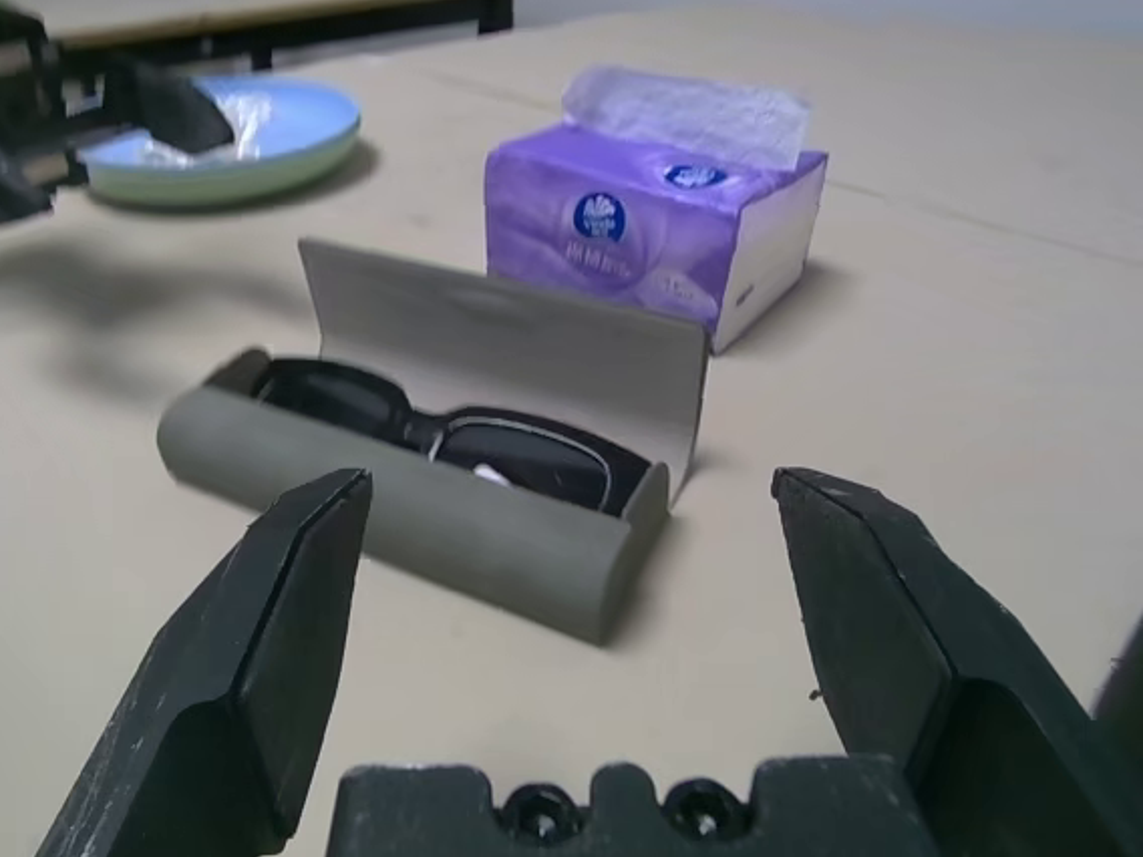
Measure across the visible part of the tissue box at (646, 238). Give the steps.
Actual size ~ 14.0 cm
Opposite edges: (488, 220), (804, 256)
Apparent size = sqrt((804 - 488)**2 + (256 - 220)**2) = 318 px
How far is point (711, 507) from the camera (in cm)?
24.3
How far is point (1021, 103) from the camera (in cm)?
65.3
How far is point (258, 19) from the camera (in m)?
1.19
